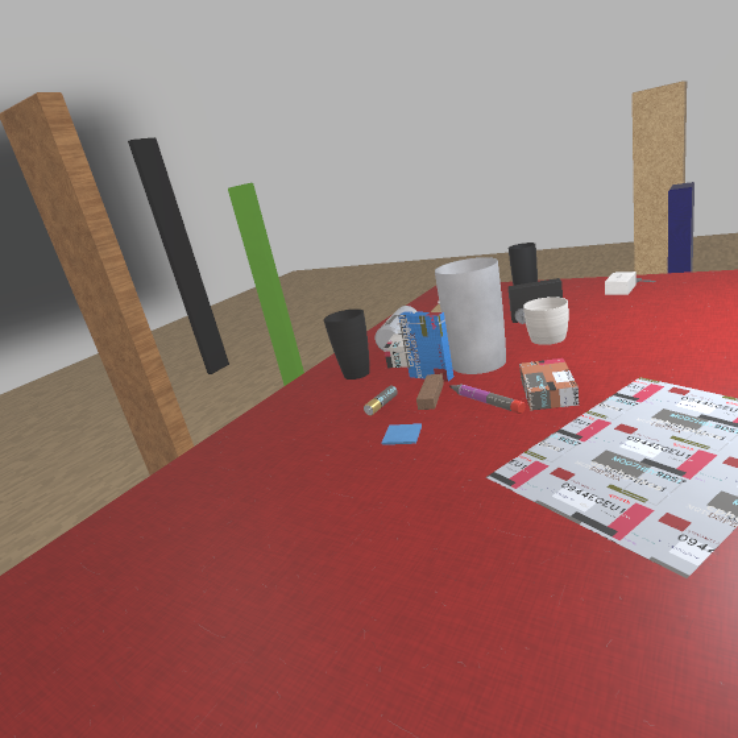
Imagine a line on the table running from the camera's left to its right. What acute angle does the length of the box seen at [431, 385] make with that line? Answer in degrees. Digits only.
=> 74
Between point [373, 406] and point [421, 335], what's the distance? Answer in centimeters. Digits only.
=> 14
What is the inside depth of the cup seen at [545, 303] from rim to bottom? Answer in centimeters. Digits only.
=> 6
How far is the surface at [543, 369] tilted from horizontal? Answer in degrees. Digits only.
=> 0
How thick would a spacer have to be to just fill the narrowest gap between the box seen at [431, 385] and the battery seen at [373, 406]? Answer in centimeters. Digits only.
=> 4
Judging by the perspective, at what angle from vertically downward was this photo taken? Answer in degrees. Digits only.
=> 69
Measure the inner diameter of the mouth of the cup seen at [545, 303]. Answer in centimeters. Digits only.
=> 7
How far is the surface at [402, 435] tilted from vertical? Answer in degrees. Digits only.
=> 89
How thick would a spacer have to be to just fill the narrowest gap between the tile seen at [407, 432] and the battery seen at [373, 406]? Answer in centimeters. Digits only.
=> 5
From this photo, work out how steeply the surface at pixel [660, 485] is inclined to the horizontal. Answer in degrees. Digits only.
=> 0
